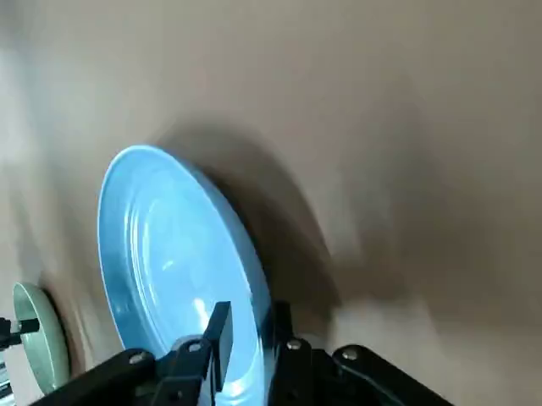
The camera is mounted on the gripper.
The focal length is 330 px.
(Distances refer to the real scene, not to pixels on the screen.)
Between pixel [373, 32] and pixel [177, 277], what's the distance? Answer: They're about 18.3 centimeters apart.
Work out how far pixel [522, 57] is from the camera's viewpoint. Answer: The camera is 9.4 centimeters from pixel [522, 57].
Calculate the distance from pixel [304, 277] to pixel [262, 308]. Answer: Just about 3.0 centimeters.
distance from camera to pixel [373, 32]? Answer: 12.0 centimeters, roughly.
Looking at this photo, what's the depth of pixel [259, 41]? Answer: Roughly 15.5 centimeters from the viewpoint.
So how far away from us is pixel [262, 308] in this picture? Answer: Estimated at 14.1 centimeters.
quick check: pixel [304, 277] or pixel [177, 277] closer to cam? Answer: It's pixel [304, 277].
